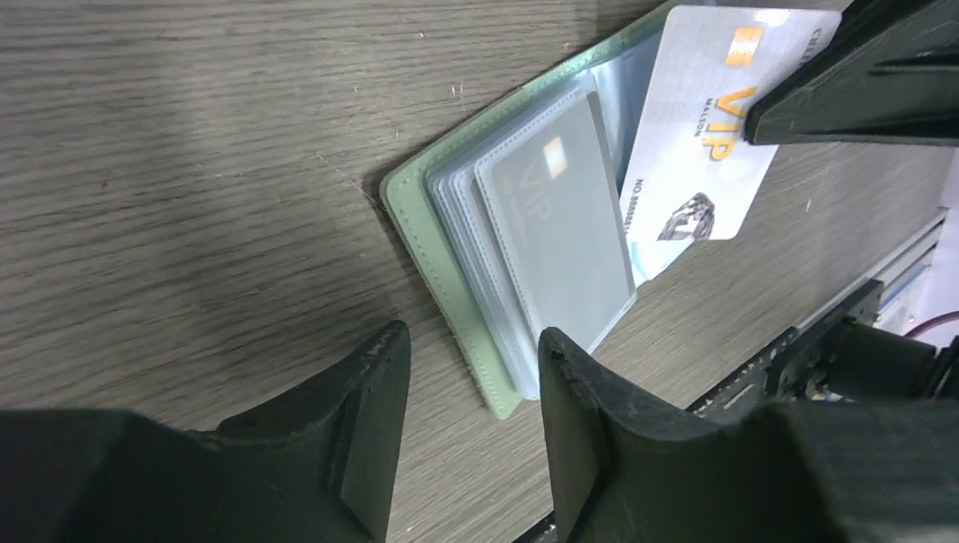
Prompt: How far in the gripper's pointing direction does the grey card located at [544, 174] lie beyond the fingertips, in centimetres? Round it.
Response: 4 centimetres

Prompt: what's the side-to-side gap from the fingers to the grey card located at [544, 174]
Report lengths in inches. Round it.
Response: right by 1 inch

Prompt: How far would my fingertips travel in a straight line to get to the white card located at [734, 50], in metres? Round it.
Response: 0.12 metres

